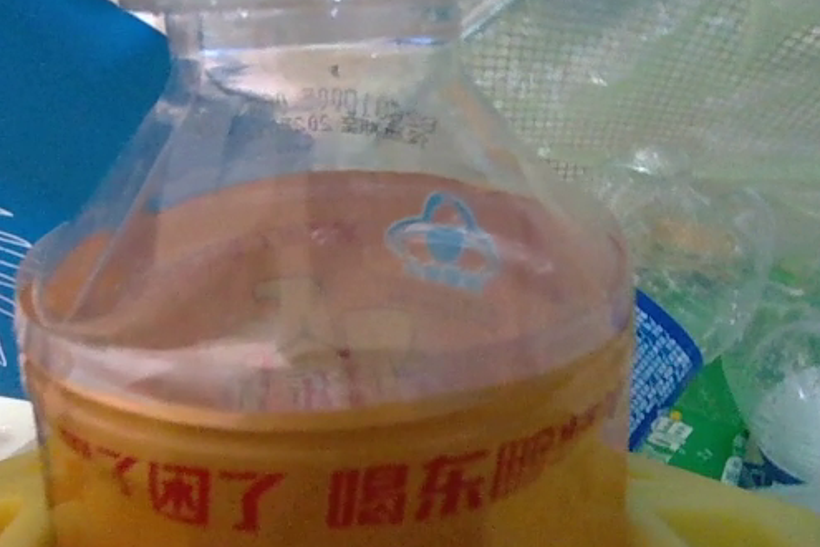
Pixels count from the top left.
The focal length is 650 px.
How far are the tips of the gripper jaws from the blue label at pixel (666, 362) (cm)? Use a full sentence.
The gap between the jaw tips and the blue label at pixel (666, 362) is about 10.9 centimetres.
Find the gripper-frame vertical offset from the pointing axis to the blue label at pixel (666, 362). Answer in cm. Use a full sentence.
For the arm to point straight at the blue label at pixel (666, 362), its up/down shift in the end effector's frame is 3.1 centimetres down.
